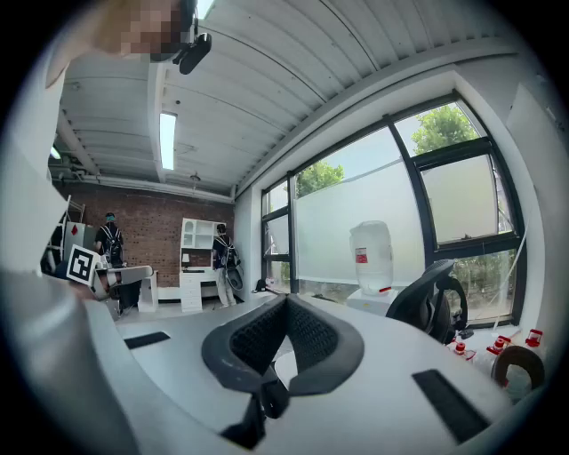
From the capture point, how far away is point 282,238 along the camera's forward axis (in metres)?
2.493

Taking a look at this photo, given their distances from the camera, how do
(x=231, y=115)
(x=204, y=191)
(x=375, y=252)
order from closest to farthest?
1. (x=375, y=252)
2. (x=231, y=115)
3. (x=204, y=191)

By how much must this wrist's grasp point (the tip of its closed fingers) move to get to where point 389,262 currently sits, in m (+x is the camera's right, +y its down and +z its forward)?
(0.658, 0.166, 0.599)

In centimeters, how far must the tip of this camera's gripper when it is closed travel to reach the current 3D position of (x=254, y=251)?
271.8

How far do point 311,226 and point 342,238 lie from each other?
1.755 ft

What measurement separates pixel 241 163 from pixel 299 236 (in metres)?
1.900

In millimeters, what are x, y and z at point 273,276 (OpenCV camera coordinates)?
(-269, 1016, 2664)

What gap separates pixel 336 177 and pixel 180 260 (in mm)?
3441

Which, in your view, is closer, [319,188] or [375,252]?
[375,252]

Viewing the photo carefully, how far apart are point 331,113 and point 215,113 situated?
1508mm

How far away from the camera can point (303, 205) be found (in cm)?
213.0

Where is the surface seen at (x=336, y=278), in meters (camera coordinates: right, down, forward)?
(0.631, 0.640, 1.567)

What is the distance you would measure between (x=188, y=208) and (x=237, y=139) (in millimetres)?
2155

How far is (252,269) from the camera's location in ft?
8.574

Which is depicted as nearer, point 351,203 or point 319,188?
point 351,203

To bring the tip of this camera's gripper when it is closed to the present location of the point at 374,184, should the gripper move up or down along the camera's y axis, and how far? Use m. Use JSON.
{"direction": "up", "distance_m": 0.538}

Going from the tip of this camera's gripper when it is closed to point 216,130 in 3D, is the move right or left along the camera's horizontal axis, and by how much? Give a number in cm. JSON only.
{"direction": "left", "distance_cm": 105.7}

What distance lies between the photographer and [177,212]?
2702 millimetres

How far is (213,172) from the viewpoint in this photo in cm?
272.5

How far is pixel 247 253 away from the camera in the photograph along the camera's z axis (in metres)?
2.727

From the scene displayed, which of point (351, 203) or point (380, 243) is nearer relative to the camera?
point (380, 243)

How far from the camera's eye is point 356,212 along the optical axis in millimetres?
1456

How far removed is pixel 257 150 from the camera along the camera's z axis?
2.204 meters

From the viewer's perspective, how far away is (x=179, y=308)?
2.020 meters

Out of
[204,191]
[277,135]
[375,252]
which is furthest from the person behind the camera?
[204,191]

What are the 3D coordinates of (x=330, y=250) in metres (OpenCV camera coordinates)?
(0.573, 0.293, 1.686)

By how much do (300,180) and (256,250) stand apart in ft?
5.379
